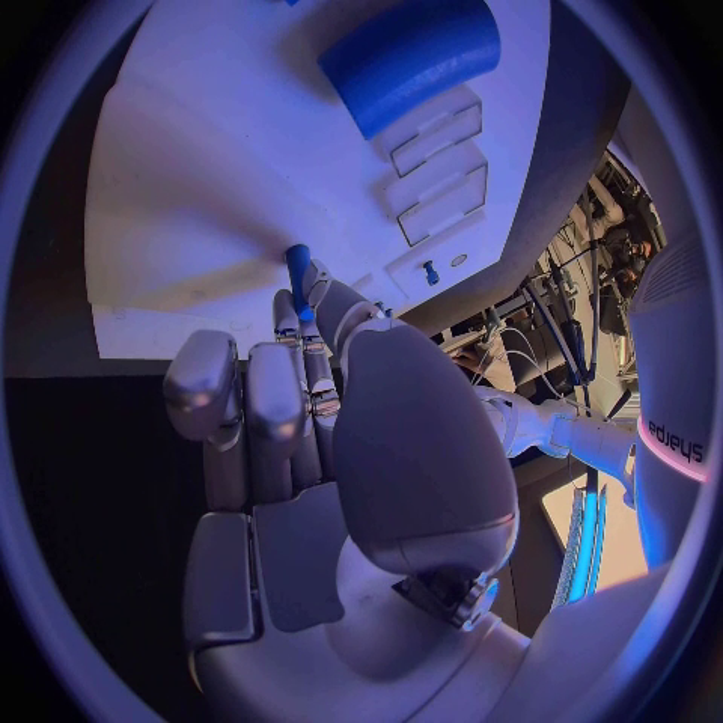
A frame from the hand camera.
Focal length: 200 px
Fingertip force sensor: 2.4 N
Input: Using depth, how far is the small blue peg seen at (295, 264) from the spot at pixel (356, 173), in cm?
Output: Looks like 5.9 cm.
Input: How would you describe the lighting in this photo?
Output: Dim, with a blue-purple tint
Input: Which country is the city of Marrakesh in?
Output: Morocco
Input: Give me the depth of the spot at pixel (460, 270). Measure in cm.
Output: Its depth is about 26.3 cm.
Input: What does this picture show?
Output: A robot hand is pinching a blue object above a pale work surface, with part of a robot body and some cables off to the right.
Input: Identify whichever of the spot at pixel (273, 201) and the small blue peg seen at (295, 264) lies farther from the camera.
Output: The small blue peg seen at (295, 264), I'd say.
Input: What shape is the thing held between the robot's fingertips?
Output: A cylinder
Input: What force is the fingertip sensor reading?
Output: The fingertip force sensor reads 2.4 N.
